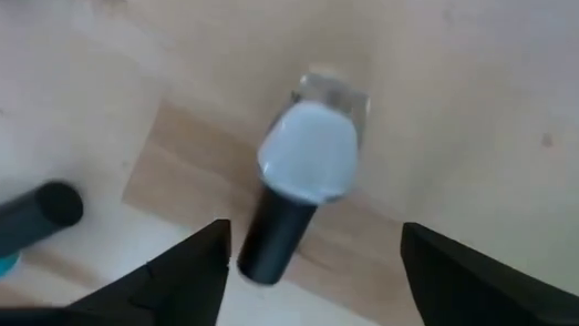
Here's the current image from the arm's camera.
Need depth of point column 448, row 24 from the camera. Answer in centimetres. roughly 9.4 cm
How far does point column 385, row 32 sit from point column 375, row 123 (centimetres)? roughly 2.5 cm
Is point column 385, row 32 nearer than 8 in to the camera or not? yes
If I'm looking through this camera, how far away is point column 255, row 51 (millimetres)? roughly 97 mm
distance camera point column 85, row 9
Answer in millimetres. roughly 93 mm
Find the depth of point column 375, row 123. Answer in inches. roughly 4.1 in
